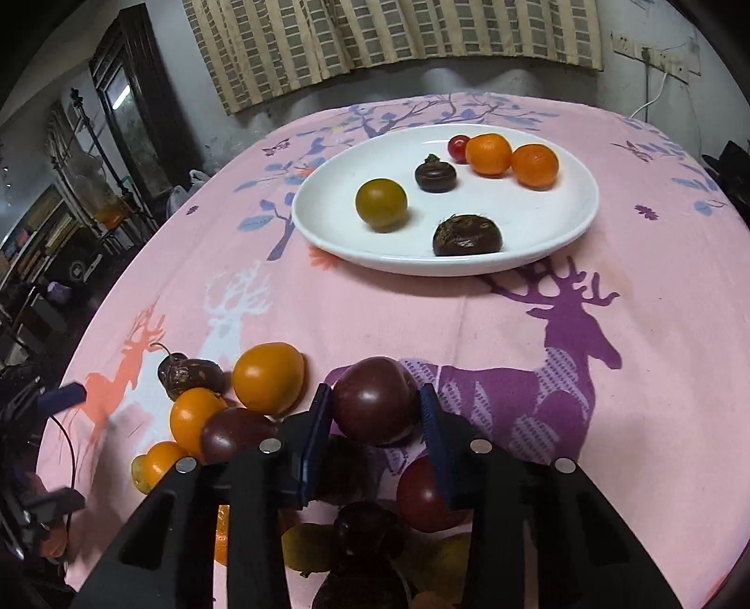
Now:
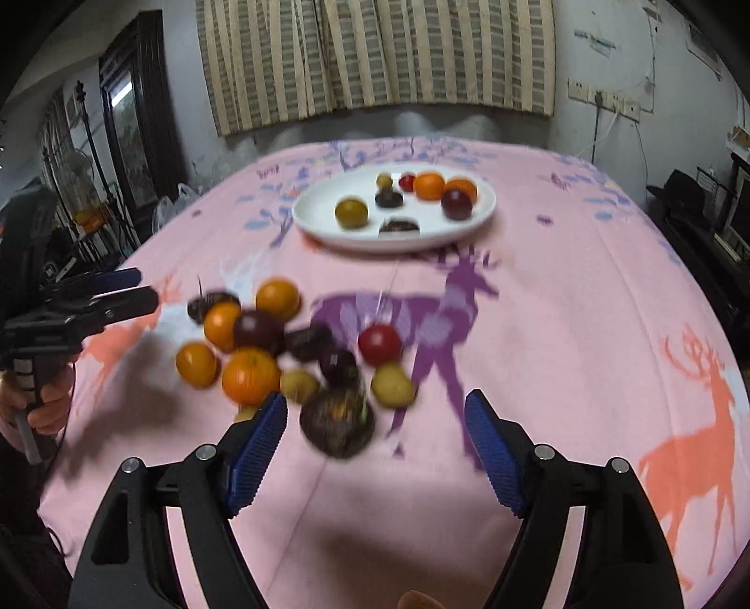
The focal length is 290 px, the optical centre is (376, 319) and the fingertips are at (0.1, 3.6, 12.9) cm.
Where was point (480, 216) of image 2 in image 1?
[581, 211]
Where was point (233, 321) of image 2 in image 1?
[202, 426]
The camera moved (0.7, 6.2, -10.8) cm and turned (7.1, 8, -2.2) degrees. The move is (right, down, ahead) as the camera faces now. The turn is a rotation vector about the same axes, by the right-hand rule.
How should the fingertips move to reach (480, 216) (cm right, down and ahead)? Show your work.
Match in image 1: (581, 211)
Lens distortion: too large to triangulate
Depth by eye ~ 27.1 cm
Right of the camera ~ 10.6 cm
Down from the camera ~ -10.6 cm
Offset = (right, down, depth) - fingertips = (10.6, -10.6, 27.1) - (0.1, 3.6, 12.9) = (10.5, -14.2, 14.2) cm
Is that point where the fingertips would close? no
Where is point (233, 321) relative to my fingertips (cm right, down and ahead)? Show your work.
Match in image 1: (202, 426)
Lens distortion: too large to triangulate
Depth by eye ~ 21.1 cm
Right of the camera ~ -11.4 cm
Down from the camera ~ 0.2 cm
Offset = (right, down, depth) - fingertips = (-11.4, 0.2, 21.1) - (0.1, 3.6, 12.9) = (-11.5, -3.4, 8.2) cm
Is that point where the fingertips would close? no
